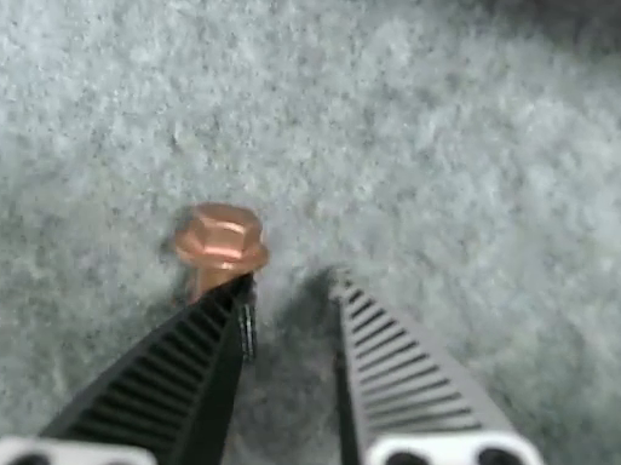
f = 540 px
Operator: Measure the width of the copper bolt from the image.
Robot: 18 mm.
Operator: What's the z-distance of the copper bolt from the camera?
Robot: 106 mm.
